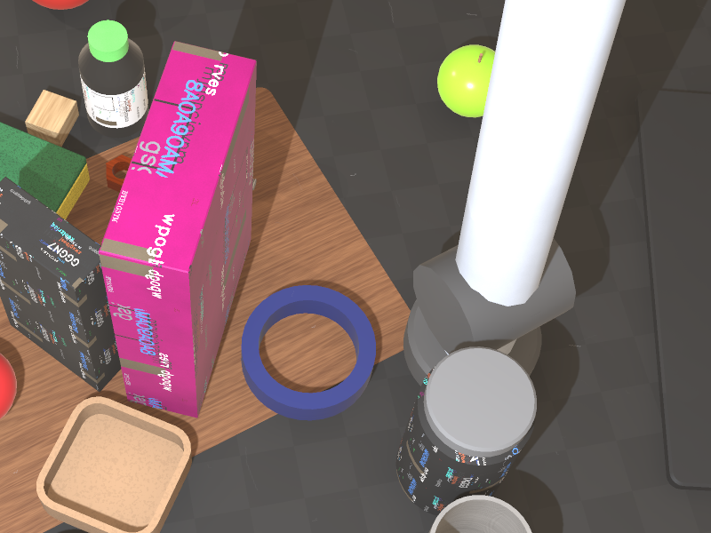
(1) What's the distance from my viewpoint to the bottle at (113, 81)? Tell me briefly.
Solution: Somewhere near 100.0 centimetres.
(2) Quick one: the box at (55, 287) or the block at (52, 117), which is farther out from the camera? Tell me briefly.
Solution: The block sits farther back.
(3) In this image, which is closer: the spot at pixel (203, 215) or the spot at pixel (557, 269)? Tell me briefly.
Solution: The spot at pixel (203, 215), I think.
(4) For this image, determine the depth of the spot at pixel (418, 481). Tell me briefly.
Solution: It's about 90.4 centimetres away.
